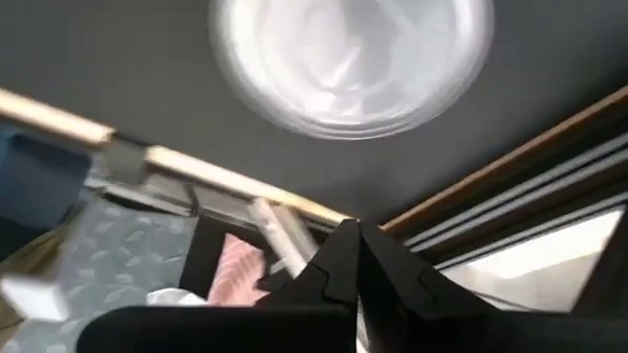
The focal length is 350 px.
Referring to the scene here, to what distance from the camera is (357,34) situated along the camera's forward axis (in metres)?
0.147

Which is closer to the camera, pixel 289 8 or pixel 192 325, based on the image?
pixel 192 325

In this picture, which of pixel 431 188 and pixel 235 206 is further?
pixel 235 206

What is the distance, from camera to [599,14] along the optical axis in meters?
0.130

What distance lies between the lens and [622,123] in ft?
0.553

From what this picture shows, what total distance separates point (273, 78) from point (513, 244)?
0.224 meters

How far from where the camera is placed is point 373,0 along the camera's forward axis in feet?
0.439

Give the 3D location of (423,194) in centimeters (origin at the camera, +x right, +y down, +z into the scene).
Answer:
(7.8, 1.2, 24.5)

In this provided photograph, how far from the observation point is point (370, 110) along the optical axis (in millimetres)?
182

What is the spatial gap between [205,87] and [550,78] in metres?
0.166

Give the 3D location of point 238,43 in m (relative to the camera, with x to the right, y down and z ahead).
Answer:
(-0.033, -0.059, 0.155)

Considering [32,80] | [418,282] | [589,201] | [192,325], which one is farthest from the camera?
[589,201]

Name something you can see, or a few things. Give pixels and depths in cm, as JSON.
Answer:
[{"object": "lone tin", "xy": [352, 47], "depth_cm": 15.2}]

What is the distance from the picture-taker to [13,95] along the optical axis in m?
0.193

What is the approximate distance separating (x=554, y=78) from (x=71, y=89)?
24.0 centimetres

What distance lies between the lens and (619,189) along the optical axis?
0.634 feet

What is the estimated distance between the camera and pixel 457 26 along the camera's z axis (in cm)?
13.9

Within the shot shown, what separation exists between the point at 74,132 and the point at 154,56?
93 millimetres
